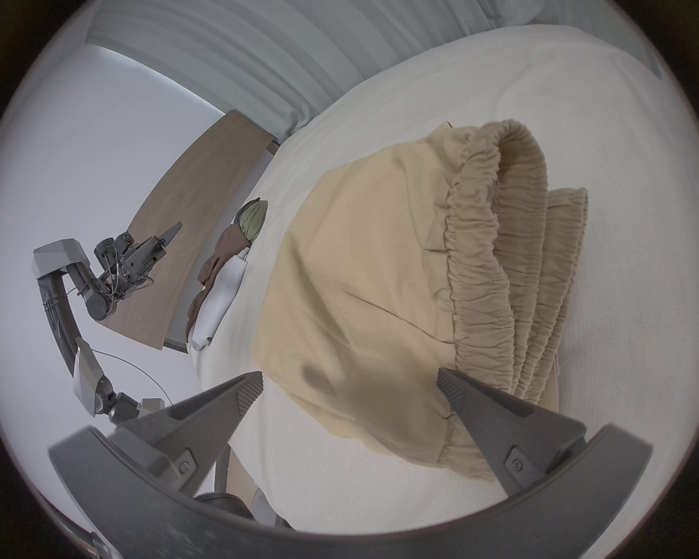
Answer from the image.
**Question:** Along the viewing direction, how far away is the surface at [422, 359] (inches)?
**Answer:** 3.9in.

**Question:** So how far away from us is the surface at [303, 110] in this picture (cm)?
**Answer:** 94.5cm.

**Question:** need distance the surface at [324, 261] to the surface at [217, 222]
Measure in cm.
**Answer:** 105.0cm.

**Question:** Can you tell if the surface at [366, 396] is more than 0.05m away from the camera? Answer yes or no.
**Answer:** Yes.

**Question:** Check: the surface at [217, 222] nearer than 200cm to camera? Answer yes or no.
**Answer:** Yes.

